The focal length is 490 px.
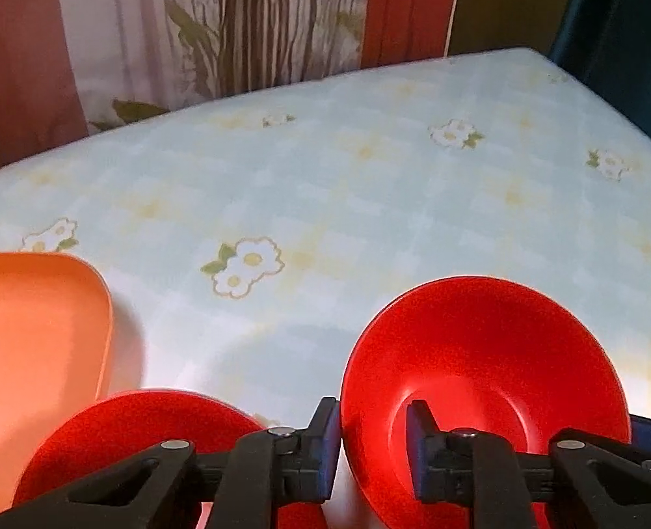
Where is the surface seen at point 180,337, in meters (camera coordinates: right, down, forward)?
(-0.078, 0.038, 0.249)

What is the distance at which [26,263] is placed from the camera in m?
0.237

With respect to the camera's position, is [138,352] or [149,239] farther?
[149,239]

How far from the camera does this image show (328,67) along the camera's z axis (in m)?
0.478

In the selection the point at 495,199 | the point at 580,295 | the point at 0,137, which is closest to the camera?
the point at 580,295

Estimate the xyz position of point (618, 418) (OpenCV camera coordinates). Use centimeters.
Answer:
(11.6, 6.1, 16.1)

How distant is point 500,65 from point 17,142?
1.694 ft

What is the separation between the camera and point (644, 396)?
9.18 inches

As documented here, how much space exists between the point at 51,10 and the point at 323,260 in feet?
1.097

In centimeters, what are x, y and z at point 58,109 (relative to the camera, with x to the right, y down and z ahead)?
(-26.7, -15.5, 41.1)

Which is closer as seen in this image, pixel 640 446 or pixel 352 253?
pixel 640 446

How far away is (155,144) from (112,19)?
142mm

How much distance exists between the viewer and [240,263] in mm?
282

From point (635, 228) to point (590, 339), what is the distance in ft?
0.651

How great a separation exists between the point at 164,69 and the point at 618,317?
17.41 inches

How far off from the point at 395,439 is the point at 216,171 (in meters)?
0.226

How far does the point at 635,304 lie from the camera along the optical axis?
273mm

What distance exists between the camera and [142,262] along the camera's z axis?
0.280 m

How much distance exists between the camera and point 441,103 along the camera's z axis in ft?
1.342

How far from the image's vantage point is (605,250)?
0.991ft

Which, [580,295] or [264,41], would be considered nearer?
[580,295]

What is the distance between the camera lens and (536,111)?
0.414 m

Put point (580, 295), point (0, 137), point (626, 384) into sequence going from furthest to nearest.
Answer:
point (0, 137) > point (580, 295) > point (626, 384)
